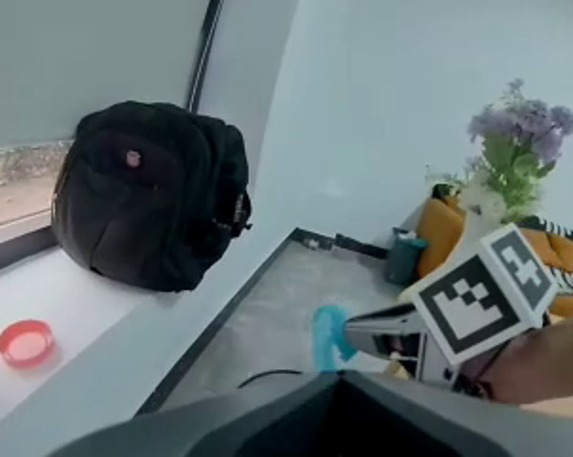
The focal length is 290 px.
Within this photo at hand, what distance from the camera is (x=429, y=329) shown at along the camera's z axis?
0.171 metres

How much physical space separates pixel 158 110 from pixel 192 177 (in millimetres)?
148

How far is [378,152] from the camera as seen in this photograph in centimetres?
172.4

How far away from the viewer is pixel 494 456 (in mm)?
43

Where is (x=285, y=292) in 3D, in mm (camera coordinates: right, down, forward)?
(-8, 303, 1330)

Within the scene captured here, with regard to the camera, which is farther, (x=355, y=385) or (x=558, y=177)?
(x=558, y=177)

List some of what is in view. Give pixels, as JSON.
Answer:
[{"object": "teal trash", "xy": [327, 336]}]

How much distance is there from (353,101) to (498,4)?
116.1 cm

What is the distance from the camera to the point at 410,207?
1770 millimetres

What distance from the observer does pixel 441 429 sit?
0.186ft

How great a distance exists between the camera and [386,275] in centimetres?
163.9

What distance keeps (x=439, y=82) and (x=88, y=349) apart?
6.492ft

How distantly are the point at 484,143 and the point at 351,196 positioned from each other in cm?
152.6

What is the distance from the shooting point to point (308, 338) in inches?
41.20

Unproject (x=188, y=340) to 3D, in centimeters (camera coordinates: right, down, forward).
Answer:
(-27.8, 30.9, 76.6)

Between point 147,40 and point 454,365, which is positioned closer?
point 454,365

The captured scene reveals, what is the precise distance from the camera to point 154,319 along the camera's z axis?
558mm

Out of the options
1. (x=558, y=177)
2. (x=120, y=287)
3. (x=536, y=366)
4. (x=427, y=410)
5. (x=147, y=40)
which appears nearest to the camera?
(x=427, y=410)
